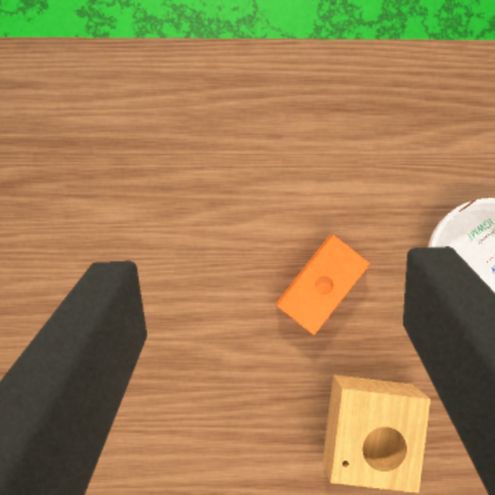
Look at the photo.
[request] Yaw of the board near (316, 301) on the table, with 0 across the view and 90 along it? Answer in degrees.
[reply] 52
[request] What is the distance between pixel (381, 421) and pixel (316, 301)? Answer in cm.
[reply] 9.4
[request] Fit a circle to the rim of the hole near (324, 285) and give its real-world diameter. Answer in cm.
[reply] 1.4
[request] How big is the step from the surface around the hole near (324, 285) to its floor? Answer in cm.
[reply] 0.4
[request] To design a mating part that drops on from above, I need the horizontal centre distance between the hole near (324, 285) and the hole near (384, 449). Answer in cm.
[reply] 11.9
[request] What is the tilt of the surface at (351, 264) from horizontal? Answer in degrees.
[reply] 0
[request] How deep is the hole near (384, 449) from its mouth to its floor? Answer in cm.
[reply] 2.3
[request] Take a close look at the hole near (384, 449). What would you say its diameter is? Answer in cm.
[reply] 3.1
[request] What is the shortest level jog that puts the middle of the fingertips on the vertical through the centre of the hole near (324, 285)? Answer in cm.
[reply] 5.0
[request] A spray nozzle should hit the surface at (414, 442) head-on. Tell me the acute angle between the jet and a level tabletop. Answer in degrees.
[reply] 89
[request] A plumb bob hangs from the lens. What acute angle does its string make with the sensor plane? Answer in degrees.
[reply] 90
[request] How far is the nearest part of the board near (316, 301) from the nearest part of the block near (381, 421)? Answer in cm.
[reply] 3.7
